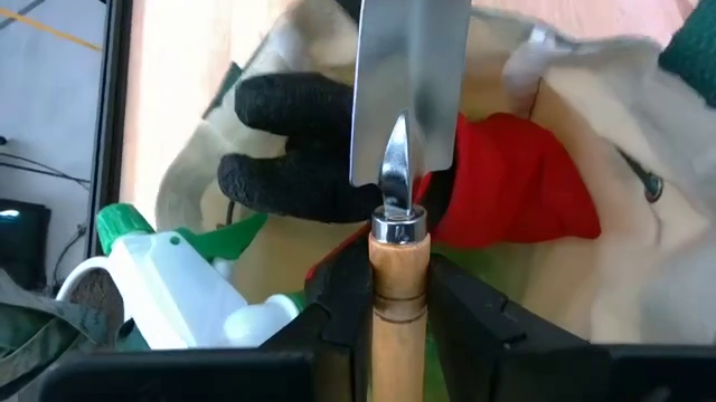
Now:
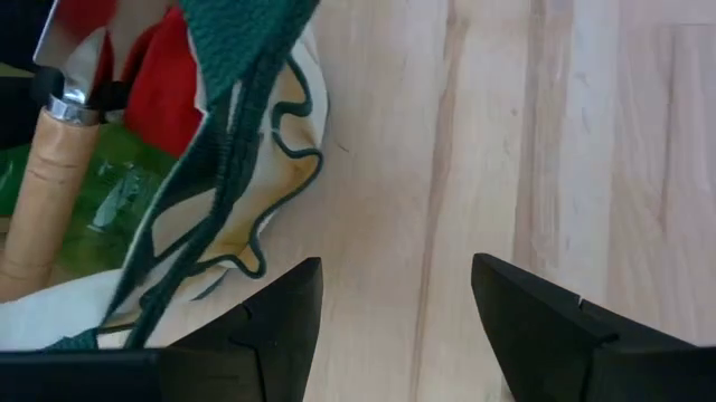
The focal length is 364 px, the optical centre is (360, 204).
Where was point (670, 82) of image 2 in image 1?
out of view
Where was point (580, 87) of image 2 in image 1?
out of view
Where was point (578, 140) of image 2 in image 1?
out of view
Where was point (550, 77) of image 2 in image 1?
out of view
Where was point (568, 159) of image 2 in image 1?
out of view
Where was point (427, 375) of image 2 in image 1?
out of view
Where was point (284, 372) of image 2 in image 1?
on the gripper
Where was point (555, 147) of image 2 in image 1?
out of view
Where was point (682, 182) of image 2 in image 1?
out of view
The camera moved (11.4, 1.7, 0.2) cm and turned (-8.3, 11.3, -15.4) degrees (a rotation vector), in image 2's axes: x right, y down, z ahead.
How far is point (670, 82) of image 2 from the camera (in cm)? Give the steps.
Match in image 1: out of view, so can't triangulate
Depth by eye: about 18.9 cm
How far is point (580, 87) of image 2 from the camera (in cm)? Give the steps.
Match in image 1: out of view, so can't triangulate
Depth by eye: about 19.7 cm
